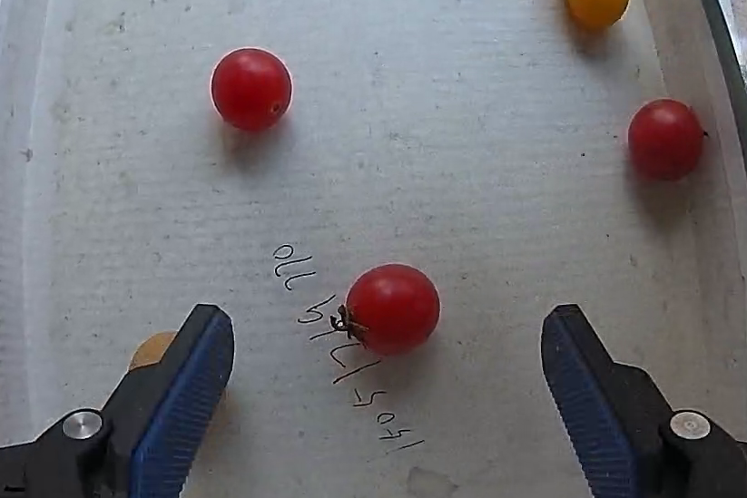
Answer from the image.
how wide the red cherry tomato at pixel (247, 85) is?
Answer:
21 mm
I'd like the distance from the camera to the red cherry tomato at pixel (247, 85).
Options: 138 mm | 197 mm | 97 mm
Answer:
138 mm
